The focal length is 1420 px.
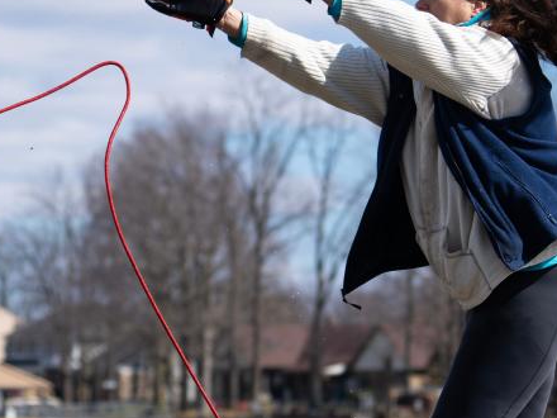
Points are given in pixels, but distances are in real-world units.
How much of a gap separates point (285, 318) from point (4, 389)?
17043 millimetres

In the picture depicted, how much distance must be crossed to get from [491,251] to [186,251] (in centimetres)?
5412

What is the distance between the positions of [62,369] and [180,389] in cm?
1073

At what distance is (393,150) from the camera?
138 inches

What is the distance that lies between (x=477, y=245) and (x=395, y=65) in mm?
461

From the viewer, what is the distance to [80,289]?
65019mm

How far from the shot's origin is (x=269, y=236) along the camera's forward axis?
5895 centimetres

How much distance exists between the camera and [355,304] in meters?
3.69

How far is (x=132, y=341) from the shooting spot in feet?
203

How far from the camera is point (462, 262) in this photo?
11.0ft

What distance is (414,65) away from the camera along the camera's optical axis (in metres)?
3.21

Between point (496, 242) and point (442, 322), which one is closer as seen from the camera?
point (496, 242)

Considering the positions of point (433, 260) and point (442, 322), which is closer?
point (433, 260)

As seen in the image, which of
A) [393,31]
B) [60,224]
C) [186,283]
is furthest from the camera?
[60,224]

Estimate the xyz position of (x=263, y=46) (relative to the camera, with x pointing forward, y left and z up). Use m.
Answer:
(3.38, 0.03, 0.38)

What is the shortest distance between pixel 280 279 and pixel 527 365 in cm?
5875

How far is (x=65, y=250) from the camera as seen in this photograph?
229 ft

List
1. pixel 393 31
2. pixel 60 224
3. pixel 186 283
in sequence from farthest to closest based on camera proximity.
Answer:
1. pixel 60 224
2. pixel 186 283
3. pixel 393 31

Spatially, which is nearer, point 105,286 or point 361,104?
point 361,104

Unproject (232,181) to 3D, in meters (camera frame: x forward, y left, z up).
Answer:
(57.21, 1.86, 1.09)

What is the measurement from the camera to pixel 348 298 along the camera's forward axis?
3.80 m

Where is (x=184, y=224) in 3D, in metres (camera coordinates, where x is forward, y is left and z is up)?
(56.71, 3.76, -0.63)

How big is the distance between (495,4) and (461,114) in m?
0.30
